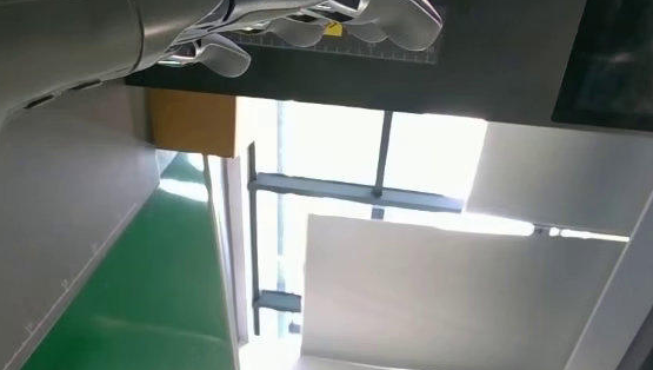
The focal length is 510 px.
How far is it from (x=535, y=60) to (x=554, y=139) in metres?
1.943

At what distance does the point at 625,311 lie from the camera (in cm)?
254.5

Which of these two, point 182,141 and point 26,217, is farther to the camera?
point 182,141

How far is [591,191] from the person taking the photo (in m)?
2.272

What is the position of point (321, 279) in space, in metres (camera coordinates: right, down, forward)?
(-0.029, 0.523, 2.847)

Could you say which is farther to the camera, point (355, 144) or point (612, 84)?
point (355, 144)

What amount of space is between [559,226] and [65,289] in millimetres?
2388

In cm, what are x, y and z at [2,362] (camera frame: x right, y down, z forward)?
(-21.1, 11.5, 32.4)

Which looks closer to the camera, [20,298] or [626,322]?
[20,298]

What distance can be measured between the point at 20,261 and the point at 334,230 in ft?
7.804

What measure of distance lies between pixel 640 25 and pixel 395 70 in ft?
0.603

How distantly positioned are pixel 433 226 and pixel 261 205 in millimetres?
929

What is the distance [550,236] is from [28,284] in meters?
2.501

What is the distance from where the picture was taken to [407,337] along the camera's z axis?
2946 millimetres

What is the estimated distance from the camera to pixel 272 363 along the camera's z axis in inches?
120.00

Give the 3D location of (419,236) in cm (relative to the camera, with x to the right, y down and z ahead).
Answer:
(47.1, 25.8, 262.4)

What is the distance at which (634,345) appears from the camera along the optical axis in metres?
2.618

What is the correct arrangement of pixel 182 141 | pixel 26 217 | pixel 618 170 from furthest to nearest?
pixel 618 170
pixel 182 141
pixel 26 217

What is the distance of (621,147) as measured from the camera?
2140 mm

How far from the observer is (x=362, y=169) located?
263.6 cm

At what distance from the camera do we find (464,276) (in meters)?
2.691

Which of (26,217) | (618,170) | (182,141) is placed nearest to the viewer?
(26,217)

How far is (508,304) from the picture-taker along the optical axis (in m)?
2.727
